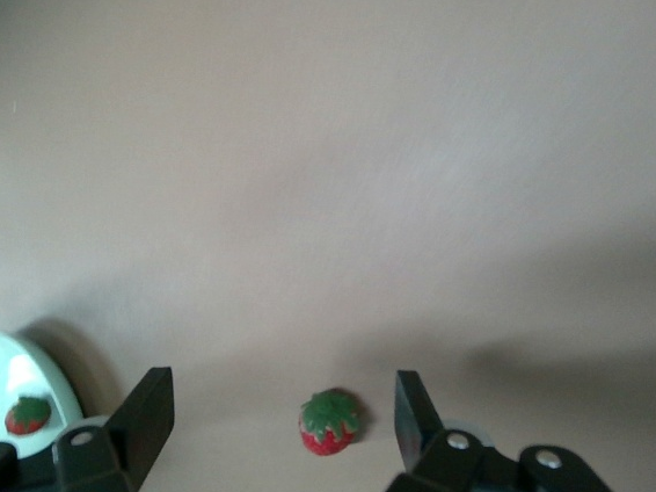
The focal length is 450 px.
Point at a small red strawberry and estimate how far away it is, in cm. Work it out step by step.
Pixel: (29, 414)
Edge pixels: (27, 397), (27, 434)
Size in the image = 434 − 397 = 37 px
Physical size ≈ 2.9 cm
Distance = focal length × physical size ÷ size in the image = 450 × 2.9 ÷ 37 = 35.3 cm
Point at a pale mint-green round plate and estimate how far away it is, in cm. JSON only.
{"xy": [1, 368], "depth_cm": 40.8}
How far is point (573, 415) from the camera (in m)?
0.200
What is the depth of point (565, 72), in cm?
19.5
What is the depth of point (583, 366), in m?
0.197
